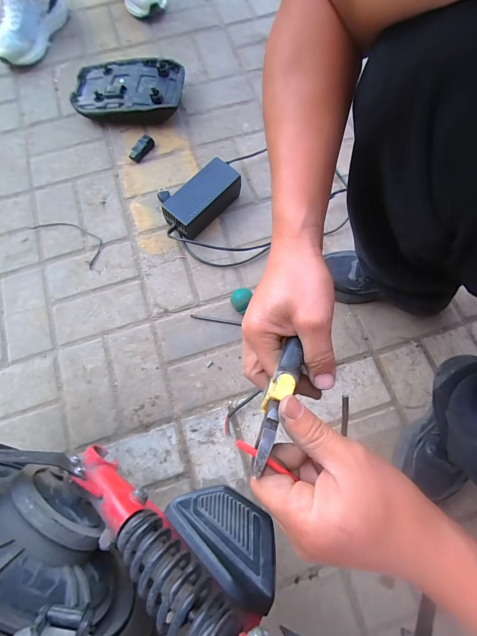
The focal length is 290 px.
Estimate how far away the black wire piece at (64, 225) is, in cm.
63.4
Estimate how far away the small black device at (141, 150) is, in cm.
68.9
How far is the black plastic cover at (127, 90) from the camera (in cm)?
71.4
